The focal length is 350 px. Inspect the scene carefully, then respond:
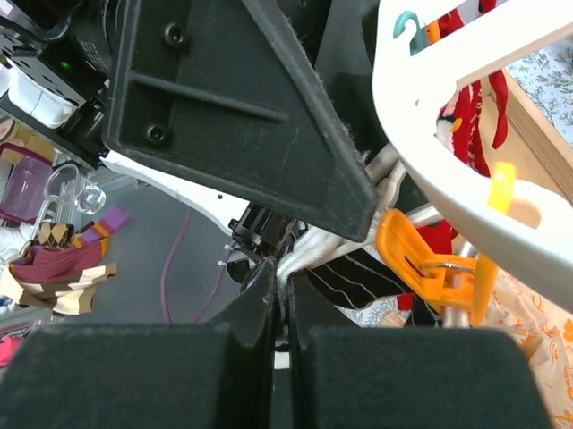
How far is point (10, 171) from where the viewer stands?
2.158m

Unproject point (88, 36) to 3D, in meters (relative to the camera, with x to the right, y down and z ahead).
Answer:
(-0.104, -0.096, 0.183)

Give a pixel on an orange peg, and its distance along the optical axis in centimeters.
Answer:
(416,259), 11.5 centimeters

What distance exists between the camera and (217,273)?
1.991 ft

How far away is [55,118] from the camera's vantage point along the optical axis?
397 mm

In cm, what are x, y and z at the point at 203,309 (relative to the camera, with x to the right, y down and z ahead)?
(-13.8, 15.2, 58.3)

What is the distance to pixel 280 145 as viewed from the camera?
9.1 cm

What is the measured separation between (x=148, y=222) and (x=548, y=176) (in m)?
0.692

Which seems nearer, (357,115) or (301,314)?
(301,314)

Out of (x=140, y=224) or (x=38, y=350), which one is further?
(x=140, y=224)

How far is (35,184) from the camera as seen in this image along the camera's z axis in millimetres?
2200

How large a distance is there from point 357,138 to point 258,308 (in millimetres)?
89

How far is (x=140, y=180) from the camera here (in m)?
0.777

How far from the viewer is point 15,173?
2158 mm

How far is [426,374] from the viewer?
3.1cm

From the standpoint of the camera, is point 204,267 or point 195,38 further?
point 204,267

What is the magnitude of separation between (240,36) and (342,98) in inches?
2.61

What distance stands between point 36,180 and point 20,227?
1.074ft
